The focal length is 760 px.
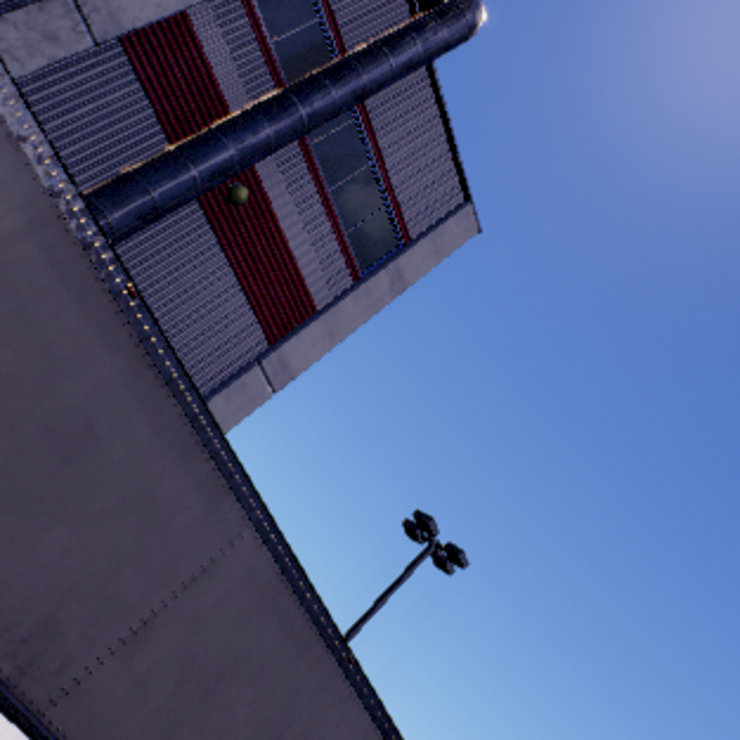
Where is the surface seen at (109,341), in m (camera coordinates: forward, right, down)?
(6.94, -2.29, -0.29)

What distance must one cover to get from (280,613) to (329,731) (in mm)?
2040

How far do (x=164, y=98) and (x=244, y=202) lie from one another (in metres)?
2.56

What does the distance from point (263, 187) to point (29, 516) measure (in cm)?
1071

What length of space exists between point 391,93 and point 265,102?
190 inches

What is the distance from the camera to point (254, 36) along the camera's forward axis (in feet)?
49.8

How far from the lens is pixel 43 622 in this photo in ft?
23.6

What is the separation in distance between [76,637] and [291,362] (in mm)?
10613

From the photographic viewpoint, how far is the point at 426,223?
64.2 ft

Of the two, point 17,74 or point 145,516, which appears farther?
point 17,74

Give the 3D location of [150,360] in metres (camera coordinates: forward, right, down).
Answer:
(7.22, -2.02, -0.12)

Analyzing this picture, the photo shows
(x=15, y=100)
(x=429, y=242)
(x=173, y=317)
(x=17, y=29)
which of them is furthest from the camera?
(x=429, y=242)

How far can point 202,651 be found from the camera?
328 inches

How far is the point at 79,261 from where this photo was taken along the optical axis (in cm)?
660

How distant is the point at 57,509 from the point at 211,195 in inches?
385

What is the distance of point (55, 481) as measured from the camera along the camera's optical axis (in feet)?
22.8

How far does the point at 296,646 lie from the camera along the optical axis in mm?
9187

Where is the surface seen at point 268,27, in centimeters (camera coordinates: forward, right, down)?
(1546, -211, -718)

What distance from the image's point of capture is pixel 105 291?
680 centimetres

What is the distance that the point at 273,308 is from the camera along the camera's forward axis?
17191 mm

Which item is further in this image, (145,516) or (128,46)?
(128,46)

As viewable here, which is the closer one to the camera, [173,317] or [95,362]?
[95,362]

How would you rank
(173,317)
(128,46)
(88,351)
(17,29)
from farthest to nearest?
(173,317) > (128,46) > (17,29) > (88,351)
